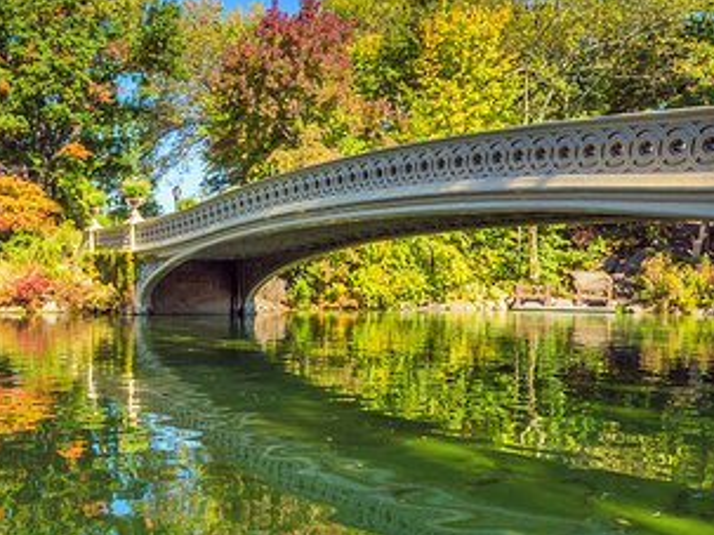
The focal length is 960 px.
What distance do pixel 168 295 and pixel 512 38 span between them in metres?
19.7

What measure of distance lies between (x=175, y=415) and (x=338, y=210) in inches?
331

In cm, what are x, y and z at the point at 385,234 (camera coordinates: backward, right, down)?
(-1858, 47, -62)

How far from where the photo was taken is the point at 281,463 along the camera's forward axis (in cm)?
660

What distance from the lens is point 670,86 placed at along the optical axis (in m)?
36.2

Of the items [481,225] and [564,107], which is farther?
[564,107]

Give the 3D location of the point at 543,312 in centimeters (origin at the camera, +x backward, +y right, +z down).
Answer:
(-3251, 577, 146)

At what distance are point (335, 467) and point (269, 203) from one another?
12.4 metres

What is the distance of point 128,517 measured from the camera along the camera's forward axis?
4.91 m

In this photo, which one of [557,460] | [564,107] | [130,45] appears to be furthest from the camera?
[564,107]

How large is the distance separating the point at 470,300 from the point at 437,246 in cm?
258

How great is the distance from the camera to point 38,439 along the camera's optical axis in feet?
22.6

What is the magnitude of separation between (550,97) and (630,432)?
2985cm

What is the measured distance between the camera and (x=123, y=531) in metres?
4.64

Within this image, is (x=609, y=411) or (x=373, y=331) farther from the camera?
(x=373, y=331)

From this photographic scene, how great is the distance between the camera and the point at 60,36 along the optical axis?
2823cm

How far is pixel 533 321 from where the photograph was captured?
26.7m

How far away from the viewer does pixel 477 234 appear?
34.6 metres

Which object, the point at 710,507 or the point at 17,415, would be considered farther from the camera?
the point at 17,415

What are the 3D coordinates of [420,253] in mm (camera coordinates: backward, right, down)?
(-32005, 1928, -447)

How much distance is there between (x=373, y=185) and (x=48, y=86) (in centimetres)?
1626

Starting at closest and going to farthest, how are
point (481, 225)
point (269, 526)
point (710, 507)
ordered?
1. point (269, 526)
2. point (710, 507)
3. point (481, 225)

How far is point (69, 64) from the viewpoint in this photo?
28173 mm
